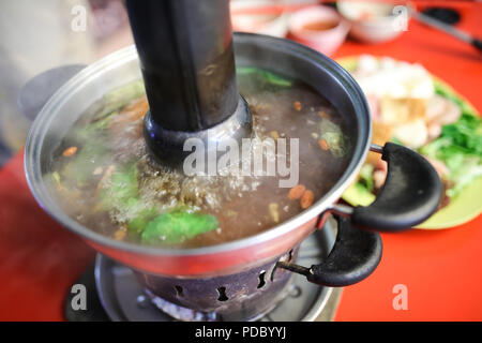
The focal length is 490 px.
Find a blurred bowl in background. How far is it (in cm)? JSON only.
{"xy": [318, 28], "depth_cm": 86.0}
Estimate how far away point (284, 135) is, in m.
0.467
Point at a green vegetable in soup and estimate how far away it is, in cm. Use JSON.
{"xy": [178, 227], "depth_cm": 40.3}
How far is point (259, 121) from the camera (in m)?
0.480
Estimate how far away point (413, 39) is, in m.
0.865
